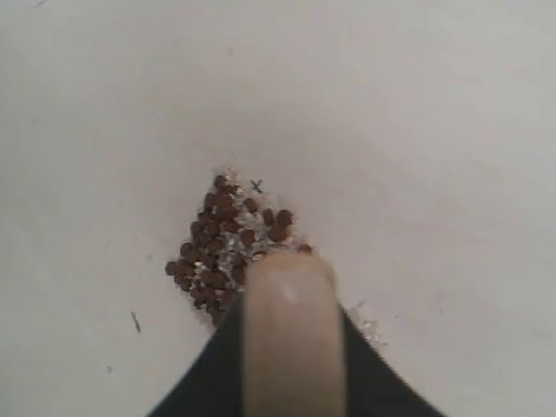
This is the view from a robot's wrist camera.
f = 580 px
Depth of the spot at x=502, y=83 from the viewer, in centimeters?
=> It's about 20.5 centimeters away.
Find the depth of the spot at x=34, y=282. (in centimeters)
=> About 40.1 centimeters from the camera.
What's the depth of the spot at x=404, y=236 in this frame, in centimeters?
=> It's about 22.0 centimeters away.
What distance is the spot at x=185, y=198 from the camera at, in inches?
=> 12.1 inches, roughly.
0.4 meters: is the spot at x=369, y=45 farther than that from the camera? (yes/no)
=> no
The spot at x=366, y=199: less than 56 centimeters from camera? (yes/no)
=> yes
